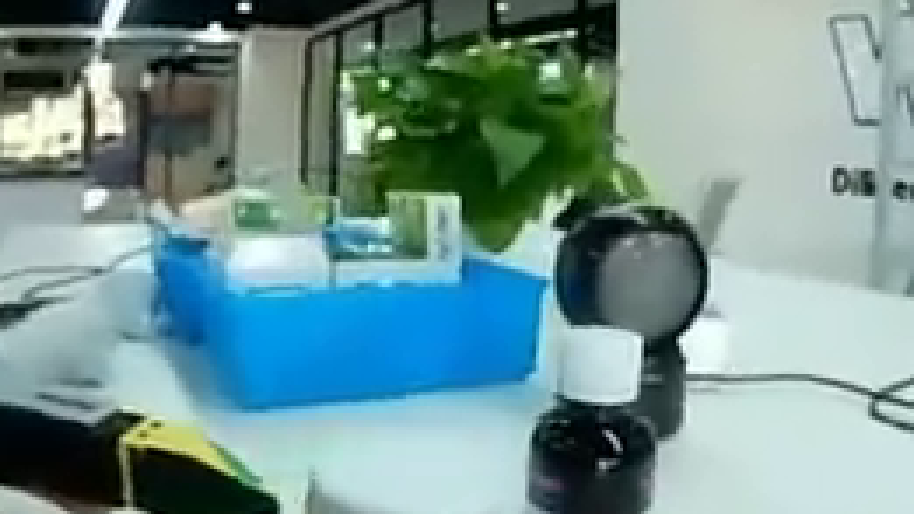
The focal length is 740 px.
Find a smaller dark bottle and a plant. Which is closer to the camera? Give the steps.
Smaller dark bottle: pixel (590, 442), depth ≈ 25.0 cm
Plant: pixel (495, 127), depth ≈ 75.3 cm
Compare the depths: 25.0 < 75.3
Answer: smaller dark bottle
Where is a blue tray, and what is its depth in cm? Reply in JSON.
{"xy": [323, 340], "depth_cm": 46.6}
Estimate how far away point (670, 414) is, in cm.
41.9
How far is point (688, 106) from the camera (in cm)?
312.6
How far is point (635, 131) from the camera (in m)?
3.413
